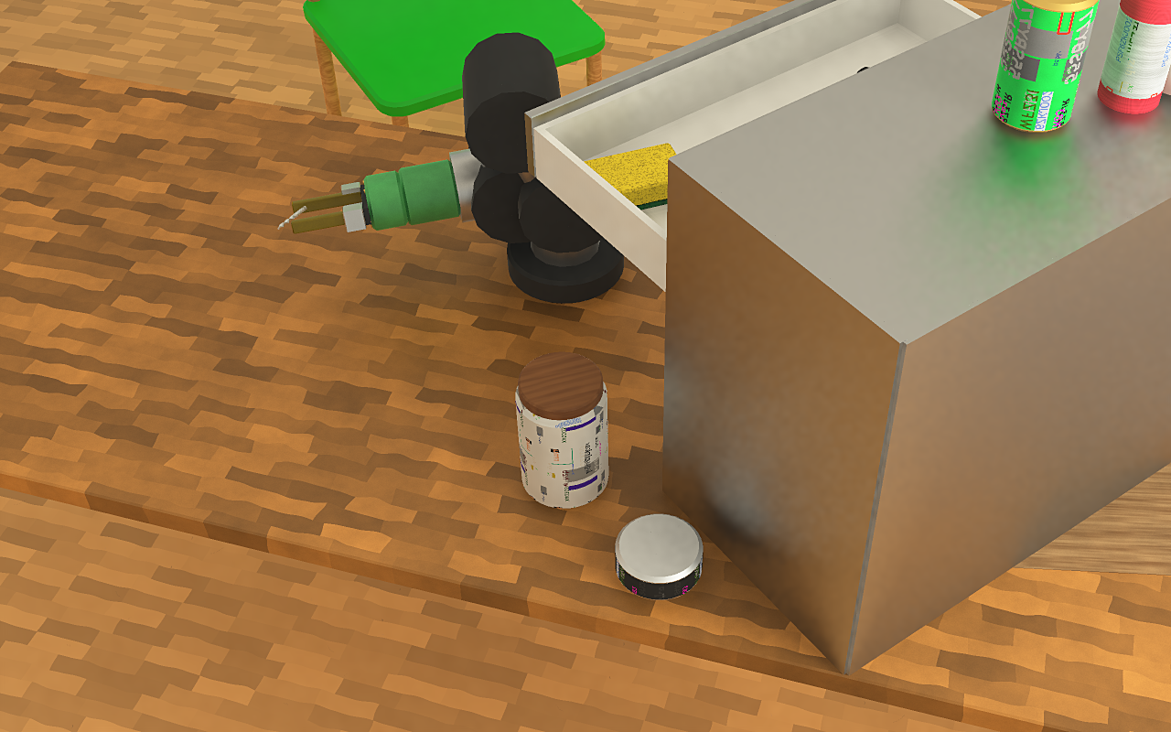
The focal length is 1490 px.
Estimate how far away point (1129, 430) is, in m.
1.417
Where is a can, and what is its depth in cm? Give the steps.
Position in the image: (659, 556)
Opposite edges: (615, 556), (702, 556)
Apparent span = 702 − 615 = 87 px
Actual span ≈ 8.3 cm
Depth = focal length × actual span ÷ apparent span = 1490 × 8.3 ÷ 87 = 142.1 cm
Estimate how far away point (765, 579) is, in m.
1.414
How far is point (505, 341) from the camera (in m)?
1.692
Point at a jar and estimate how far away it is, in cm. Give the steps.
Position in the image: (563, 429)
Opposite edges: (560, 352), (563, 508)
Apparent span = √((563 − 560)² + (508 − 352)²) = 156 px
Actual span ≈ 16.0 cm
Depth = focal length × actual span ÷ apparent span = 1490 × 16.0 ÷ 156 = 152.8 cm
